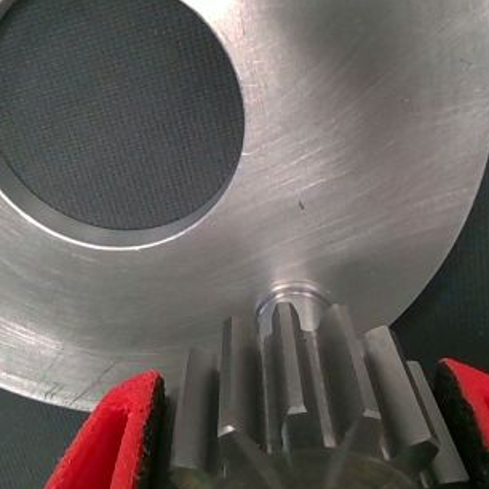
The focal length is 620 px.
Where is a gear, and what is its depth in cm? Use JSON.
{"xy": [312, 475], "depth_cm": 7.4}
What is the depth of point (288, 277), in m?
0.122
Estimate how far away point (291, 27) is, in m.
0.101
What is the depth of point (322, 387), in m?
0.080
